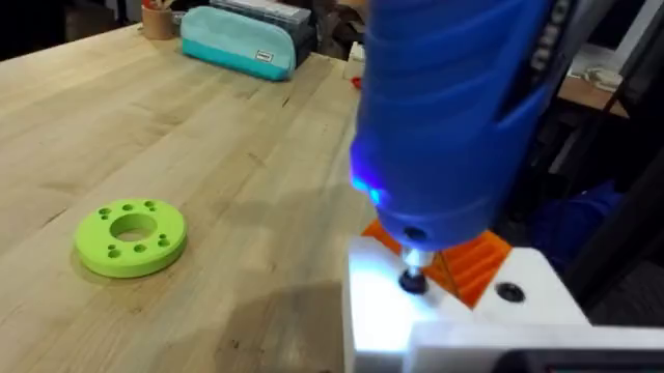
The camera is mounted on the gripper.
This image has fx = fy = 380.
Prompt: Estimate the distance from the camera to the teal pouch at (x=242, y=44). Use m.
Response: Approx. 0.682 m

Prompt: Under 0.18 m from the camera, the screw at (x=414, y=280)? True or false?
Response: True

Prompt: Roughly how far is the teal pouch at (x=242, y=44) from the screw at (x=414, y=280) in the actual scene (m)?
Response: Approx. 0.680 m

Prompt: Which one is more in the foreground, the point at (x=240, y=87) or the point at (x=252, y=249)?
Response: The point at (x=252, y=249)

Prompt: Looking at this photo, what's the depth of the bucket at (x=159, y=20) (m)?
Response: Approx. 0.743 m

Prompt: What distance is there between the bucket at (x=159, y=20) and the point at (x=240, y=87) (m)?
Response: Approx. 0.257 m

